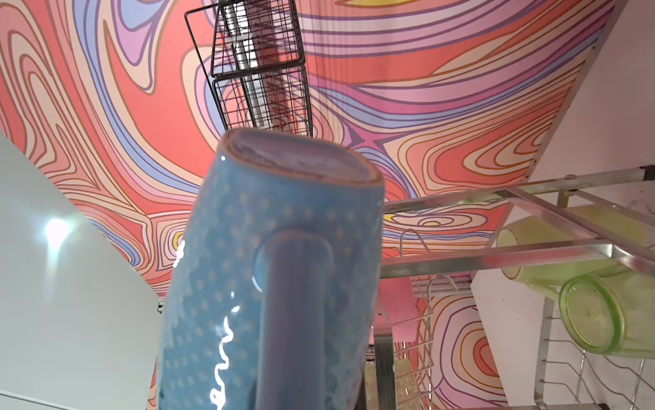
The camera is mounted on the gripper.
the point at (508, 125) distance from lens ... 0.627 m
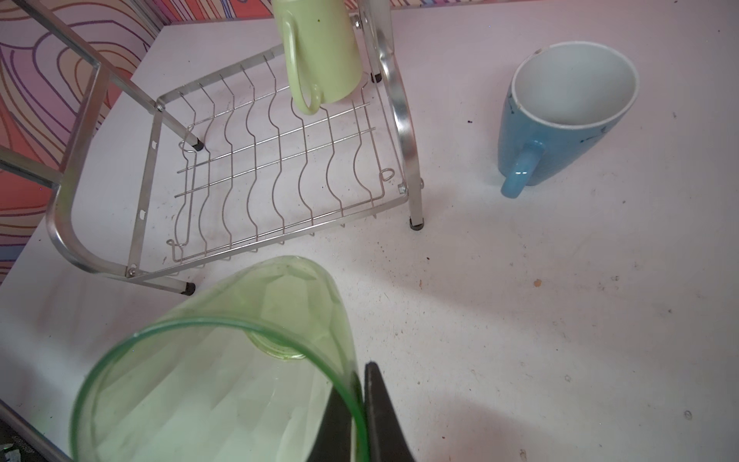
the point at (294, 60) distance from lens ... 0.258 m
